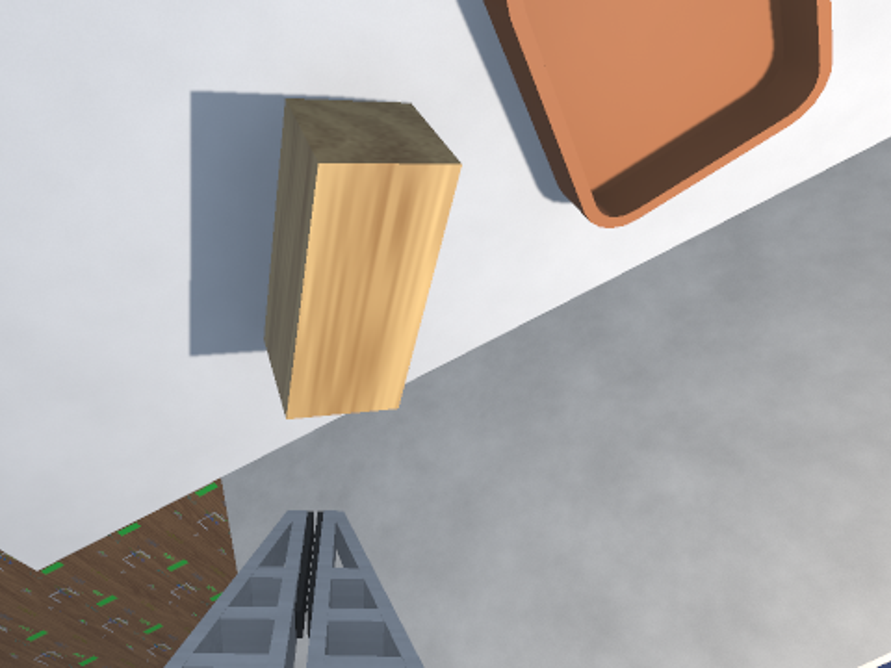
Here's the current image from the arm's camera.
- To point the jaws dead-on at the tray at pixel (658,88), how much should they move horizontally and vertically in the gripper's own frame?
(A) 12cm to the left and 6cm up
(B) 12cm to the right and 6cm down
(C) 12cm to the left and 6cm down
(D) 12cm to the right and 6cm up
- D
- fingertips to the block under 8.3cm?
(A) No
(B) Yes
- A
- How far to go forward till I'm level with the tray?
(A) 74cm
(B) 19cm
(C) 145cm
(D) 37cm
- B
- Fingertips: closer than 9cm to the spot at pixel (192,323)?
(A) No
(B) Yes
- A
- From where this photo was taken, how far away is the spot at pixel (296,88)?
(A) 15cm
(B) 24cm
- B
- In the image, to point at the spot at pixel (296,88), up or down for the end effector?
(A) down
(B) up
- B
- Checking alignment with the spot at pixel (296,88): does the arm go left or right?
(A) left
(B) right
- A
